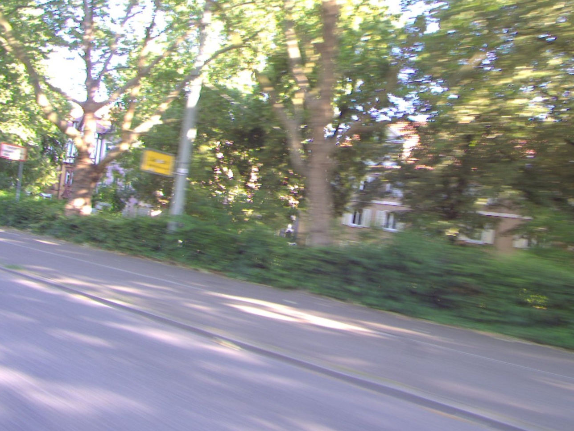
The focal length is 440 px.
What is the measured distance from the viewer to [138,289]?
29.8ft

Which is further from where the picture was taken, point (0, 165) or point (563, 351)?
point (0, 165)

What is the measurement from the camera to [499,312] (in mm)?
7864

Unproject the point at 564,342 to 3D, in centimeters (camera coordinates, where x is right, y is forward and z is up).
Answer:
(486, 712, -214)

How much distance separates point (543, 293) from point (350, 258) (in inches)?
153

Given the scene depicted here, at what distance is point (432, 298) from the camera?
9.17 meters

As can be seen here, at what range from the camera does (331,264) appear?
34.5 ft

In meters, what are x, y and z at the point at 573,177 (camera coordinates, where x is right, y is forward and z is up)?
(11.90, 17.17, 1.53)

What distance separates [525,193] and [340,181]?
46.2 ft

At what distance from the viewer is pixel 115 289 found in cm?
880

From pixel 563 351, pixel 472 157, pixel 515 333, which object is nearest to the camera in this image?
pixel 563 351

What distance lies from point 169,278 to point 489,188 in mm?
10628

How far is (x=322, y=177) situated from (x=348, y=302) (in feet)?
10.3

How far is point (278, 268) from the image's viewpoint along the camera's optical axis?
1097 cm

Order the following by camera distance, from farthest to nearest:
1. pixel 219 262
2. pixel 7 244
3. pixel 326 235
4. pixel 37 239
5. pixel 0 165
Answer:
1. pixel 0 165
2. pixel 37 239
3. pixel 7 244
4. pixel 219 262
5. pixel 326 235

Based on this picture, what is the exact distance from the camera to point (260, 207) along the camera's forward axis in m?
12.7

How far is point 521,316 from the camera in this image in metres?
7.65

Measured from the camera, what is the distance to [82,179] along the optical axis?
1831 centimetres

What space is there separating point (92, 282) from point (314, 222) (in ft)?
16.6

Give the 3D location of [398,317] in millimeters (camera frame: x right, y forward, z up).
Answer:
(2313, 8792, -2015)

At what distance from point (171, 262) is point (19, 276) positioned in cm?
456

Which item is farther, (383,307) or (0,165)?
(0,165)
